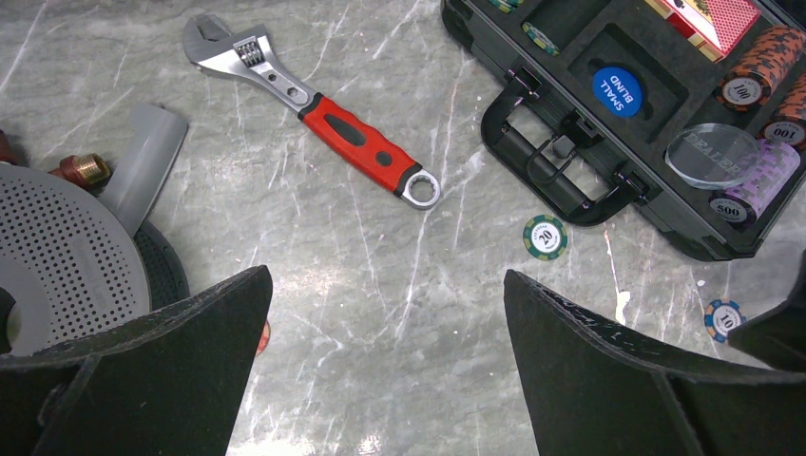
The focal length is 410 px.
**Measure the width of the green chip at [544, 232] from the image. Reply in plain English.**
I'd put it at 0.040 m.

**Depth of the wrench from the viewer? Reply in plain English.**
It's about 0.339 m away.

